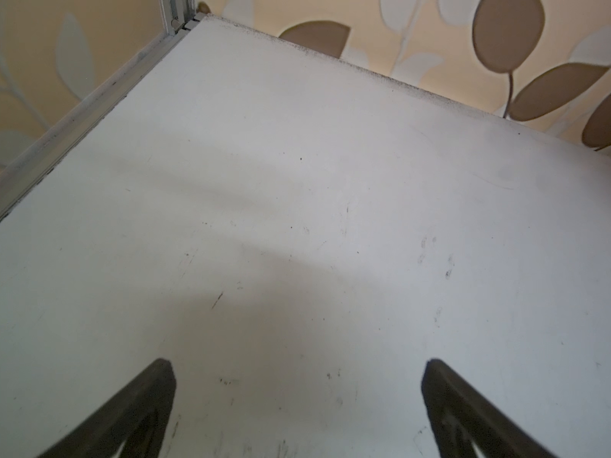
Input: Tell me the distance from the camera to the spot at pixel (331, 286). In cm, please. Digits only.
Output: 18.6
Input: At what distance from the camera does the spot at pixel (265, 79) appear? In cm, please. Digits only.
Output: 29.8
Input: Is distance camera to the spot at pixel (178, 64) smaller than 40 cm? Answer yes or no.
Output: yes
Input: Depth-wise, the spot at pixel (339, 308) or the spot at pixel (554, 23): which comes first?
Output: spot at pixel (339, 308)
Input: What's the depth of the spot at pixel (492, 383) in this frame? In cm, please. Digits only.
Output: 17.7
